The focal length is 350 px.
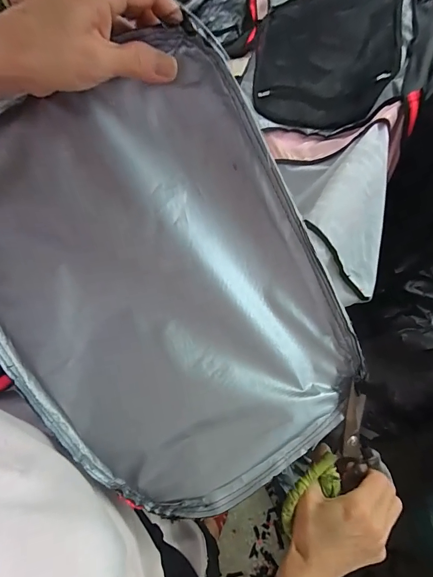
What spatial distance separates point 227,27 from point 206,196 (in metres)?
1.177

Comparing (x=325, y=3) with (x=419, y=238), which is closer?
(x=419, y=238)

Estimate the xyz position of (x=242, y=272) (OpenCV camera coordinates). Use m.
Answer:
(0.022, -0.011, 0.305)

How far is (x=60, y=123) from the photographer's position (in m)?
0.285

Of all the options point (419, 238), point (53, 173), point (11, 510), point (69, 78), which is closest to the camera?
point (11, 510)

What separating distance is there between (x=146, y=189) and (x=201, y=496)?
0.895 feet

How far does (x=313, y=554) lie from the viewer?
0.293 metres

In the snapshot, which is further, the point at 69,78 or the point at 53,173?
the point at 53,173

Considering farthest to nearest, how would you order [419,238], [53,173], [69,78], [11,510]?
[419,238] → [53,173] → [69,78] → [11,510]

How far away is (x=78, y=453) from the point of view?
31.3 centimetres

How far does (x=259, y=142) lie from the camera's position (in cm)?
28.4

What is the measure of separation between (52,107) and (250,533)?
4.151 ft

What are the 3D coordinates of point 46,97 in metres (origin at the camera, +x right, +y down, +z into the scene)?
(-0.129, -0.142, 0.283)

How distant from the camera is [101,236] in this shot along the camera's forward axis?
304 mm

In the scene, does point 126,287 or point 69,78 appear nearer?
point 69,78

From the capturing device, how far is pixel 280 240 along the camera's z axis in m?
0.294

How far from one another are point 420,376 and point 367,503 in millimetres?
854

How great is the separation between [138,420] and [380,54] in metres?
0.865

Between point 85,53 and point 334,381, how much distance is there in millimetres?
318

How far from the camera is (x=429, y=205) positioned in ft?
2.161

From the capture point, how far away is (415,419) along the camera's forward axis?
100.4cm

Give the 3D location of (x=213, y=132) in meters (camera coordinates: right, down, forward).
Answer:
(-0.003, -0.119, 0.288)

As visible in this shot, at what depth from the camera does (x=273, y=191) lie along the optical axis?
286mm
